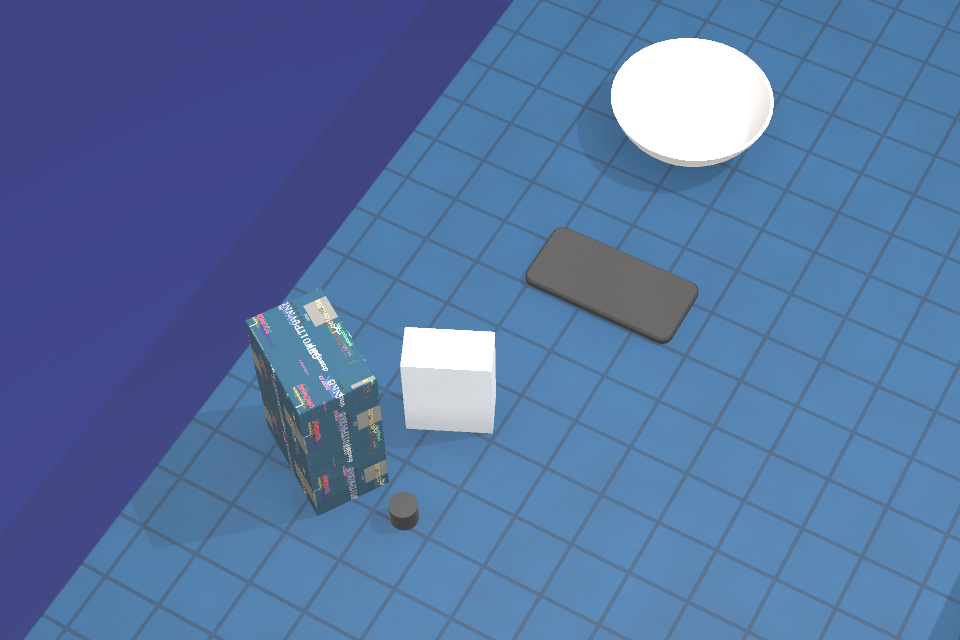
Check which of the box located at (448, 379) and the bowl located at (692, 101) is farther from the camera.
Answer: the bowl
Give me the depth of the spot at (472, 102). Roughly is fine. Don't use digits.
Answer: one hundred seventy-two centimetres
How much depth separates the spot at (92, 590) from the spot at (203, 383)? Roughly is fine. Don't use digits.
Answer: eighty-five centimetres
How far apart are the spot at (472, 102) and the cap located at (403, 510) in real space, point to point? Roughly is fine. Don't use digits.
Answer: forty-five centimetres
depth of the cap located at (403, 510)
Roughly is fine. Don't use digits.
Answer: one hundred forty-six centimetres
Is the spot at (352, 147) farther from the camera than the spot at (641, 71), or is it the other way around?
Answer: the spot at (352, 147)
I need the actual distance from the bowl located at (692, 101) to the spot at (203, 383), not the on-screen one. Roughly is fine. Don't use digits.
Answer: eighty-four centimetres
